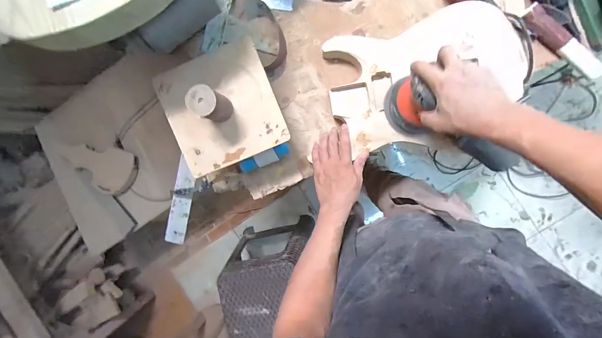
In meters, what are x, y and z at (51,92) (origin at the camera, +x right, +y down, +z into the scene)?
(-0.933, -0.288, 1.029)

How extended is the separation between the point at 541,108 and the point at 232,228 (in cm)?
158.6

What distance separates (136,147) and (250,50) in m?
0.816

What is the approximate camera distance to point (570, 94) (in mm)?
1199

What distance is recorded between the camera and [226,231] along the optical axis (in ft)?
4.601

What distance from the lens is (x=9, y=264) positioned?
95.2cm

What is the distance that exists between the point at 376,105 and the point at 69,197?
1.177 m

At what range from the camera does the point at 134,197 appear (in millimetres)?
1062

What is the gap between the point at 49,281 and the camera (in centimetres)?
104.6

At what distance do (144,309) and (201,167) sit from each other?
1.292m

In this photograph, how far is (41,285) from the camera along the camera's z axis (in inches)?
40.08

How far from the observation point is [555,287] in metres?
0.239

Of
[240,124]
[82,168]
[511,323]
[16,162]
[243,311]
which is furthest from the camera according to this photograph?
[16,162]

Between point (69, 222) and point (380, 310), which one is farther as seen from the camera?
point (69, 222)

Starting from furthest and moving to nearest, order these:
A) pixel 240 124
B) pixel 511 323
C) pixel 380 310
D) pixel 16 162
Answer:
pixel 16 162 → pixel 240 124 → pixel 380 310 → pixel 511 323

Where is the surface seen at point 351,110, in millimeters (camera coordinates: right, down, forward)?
(107, -124, 586)

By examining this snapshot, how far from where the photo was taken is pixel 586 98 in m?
1.183

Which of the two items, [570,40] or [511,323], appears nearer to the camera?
[511,323]

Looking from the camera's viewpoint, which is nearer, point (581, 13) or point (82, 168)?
point (581, 13)

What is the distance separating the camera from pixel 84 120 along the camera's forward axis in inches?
42.07

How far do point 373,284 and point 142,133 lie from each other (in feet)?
3.457

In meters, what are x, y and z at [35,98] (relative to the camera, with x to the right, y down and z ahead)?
(-0.965, -0.257, 1.000)

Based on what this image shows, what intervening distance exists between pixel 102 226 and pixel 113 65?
26.06 inches
